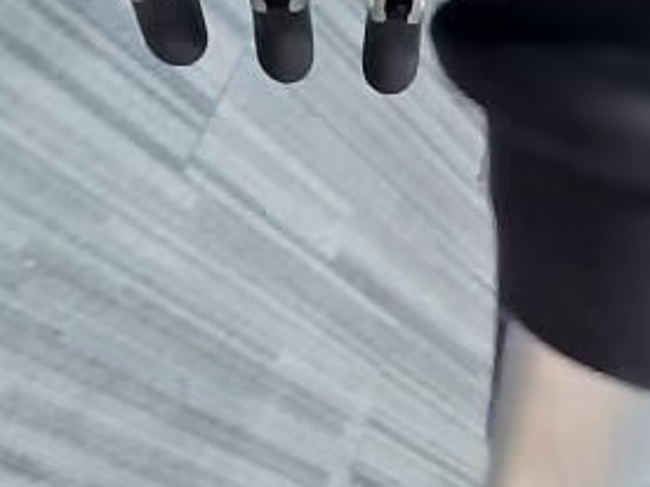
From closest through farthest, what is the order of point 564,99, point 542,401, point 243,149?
point 564,99 → point 542,401 → point 243,149

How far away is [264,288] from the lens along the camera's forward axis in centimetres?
81.7

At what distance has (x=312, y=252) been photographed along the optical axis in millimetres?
864

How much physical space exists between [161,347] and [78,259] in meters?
0.120

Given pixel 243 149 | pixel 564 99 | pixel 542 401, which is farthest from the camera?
pixel 243 149

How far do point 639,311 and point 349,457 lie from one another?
0.846 m

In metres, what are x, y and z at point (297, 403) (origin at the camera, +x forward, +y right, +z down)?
(0.831, -0.030, 0.185)

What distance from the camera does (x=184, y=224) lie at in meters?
0.763

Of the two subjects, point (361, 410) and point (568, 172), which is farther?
point (361, 410)

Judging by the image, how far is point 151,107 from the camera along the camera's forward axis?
749mm

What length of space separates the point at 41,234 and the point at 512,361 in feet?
2.116

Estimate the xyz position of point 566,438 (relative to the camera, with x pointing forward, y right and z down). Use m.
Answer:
(0.085, 0.029, 0.024)

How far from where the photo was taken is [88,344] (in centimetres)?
68.4

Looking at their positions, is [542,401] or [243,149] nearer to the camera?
[542,401]

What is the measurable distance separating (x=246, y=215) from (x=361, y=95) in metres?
0.252

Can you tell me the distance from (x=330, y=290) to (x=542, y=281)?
0.810 meters

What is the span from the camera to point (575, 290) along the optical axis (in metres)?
0.066

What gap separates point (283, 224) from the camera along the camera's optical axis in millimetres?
843

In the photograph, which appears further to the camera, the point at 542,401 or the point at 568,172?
the point at 542,401

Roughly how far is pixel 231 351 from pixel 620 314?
737 mm

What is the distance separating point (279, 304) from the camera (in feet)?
2.714

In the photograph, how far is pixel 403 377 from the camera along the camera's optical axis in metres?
0.936

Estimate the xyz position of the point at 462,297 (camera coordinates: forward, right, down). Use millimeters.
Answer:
(1021, 201, 80)
